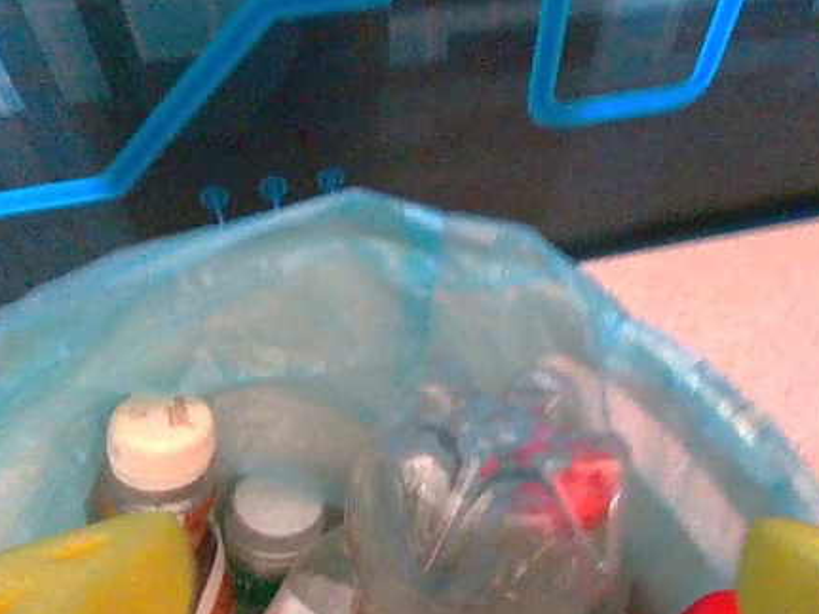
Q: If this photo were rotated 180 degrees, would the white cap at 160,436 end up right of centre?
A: yes
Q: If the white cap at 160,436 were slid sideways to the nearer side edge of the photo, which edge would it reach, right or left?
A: left
